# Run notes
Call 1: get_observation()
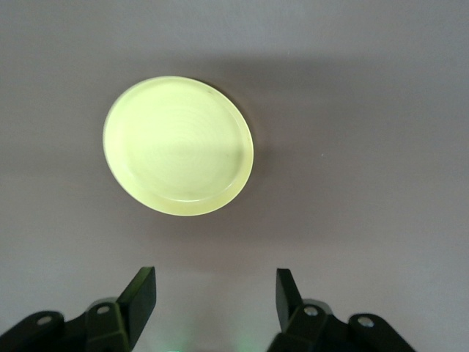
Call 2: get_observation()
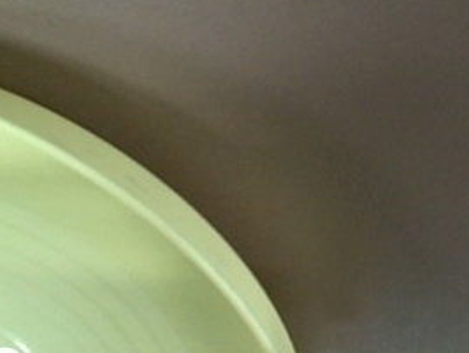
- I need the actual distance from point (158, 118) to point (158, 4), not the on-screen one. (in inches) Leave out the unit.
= 0.9
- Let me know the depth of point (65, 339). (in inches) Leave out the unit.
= 6.9
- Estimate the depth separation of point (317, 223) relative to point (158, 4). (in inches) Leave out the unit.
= 0.8
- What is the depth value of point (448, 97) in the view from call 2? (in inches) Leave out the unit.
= 4.7
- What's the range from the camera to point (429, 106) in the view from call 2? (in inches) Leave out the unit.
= 4.8
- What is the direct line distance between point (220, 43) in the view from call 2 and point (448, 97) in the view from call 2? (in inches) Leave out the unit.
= 1.7
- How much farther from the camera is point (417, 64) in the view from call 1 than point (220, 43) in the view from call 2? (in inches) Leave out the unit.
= 7.5
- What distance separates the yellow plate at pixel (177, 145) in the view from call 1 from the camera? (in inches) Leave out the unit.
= 14.4
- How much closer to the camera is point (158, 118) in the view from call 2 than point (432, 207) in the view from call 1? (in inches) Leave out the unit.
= 10.2
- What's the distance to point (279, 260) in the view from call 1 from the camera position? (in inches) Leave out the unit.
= 17.7
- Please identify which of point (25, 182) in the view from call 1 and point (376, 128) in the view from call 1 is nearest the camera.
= point (376, 128) in the view from call 1
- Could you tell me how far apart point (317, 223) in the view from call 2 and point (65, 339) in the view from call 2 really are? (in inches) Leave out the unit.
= 2.9
